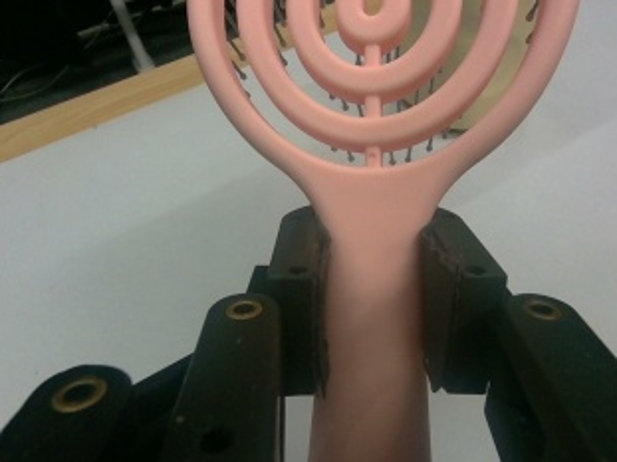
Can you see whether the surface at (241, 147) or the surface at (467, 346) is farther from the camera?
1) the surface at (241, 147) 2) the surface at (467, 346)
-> 1) the surface at (241, 147)
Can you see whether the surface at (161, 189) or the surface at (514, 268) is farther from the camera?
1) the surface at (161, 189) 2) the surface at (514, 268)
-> 1) the surface at (161, 189)
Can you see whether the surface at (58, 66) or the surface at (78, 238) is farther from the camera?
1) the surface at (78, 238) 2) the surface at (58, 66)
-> 2) the surface at (58, 66)
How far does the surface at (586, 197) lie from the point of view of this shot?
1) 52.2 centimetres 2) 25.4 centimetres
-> 2) 25.4 centimetres
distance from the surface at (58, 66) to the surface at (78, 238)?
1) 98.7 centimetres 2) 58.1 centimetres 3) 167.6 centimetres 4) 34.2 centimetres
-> 3) 167.6 centimetres
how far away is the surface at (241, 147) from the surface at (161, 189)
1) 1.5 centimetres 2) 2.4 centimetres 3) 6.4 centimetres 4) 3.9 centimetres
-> 3) 6.4 centimetres
